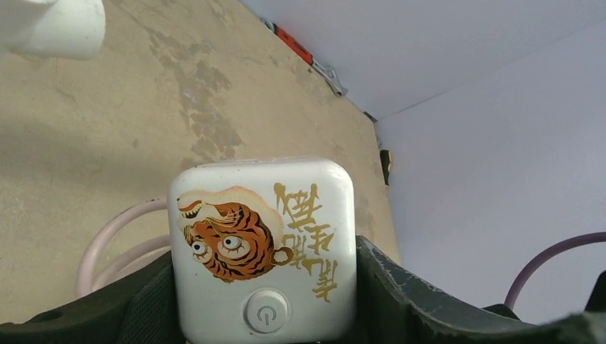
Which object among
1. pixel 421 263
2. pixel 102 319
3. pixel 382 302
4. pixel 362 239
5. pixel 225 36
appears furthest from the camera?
pixel 421 263

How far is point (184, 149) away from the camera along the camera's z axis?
1.300 ft

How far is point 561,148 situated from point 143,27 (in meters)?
0.78

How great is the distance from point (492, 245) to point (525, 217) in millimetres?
84

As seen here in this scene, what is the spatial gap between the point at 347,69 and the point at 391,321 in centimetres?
78.9

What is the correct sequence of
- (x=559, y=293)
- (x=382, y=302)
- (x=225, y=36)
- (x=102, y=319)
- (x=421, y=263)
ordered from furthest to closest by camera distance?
1. (x=421, y=263)
2. (x=559, y=293)
3. (x=225, y=36)
4. (x=382, y=302)
5. (x=102, y=319)

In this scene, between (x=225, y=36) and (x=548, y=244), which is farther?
(x=548, y=244)

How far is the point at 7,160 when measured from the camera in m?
0.26

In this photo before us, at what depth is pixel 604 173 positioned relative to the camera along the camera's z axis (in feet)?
2.22

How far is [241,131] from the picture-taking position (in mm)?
492

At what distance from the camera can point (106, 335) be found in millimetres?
69

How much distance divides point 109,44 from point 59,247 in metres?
0.21

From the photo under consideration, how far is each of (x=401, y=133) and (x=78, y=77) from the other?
79.5 centimetres

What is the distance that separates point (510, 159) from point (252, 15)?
0.60 m

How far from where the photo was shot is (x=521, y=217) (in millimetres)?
734

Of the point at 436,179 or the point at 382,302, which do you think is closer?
the point at 382,302

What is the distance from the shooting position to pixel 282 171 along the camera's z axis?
104 millimetres

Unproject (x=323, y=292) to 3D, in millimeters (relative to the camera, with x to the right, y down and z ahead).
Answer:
(6, 35, 106)

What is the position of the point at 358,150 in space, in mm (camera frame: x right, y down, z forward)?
(124, -47, 816)

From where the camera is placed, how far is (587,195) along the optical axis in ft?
2.23

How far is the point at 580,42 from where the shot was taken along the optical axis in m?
0.78

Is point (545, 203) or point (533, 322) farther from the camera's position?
point (545, 203)

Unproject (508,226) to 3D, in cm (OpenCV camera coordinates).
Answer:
(41.8, 11.1, 74.2)
